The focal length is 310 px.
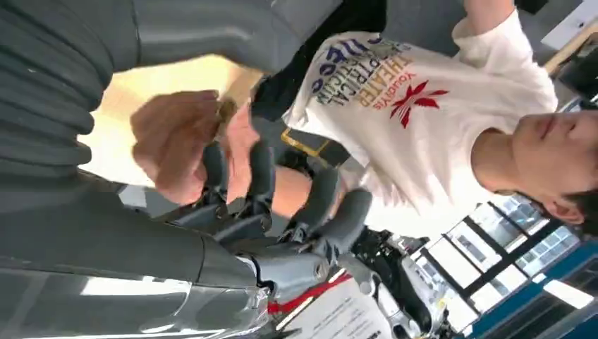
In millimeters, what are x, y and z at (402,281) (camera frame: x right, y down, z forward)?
(562, 596, 1657)

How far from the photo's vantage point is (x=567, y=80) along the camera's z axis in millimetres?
2292

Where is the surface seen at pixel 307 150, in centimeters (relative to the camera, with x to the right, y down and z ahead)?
(5.3, -14.3, 207.7)

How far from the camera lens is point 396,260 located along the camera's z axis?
1.709 meters

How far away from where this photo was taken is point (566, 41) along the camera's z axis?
185.6 centimetres

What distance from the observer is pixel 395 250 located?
1820mm

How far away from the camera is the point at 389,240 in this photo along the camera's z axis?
6.159 ft

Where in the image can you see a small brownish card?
(227,109)

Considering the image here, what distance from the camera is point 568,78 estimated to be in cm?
228.5

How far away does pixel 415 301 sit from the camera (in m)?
1.602

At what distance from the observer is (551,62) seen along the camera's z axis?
1.914m
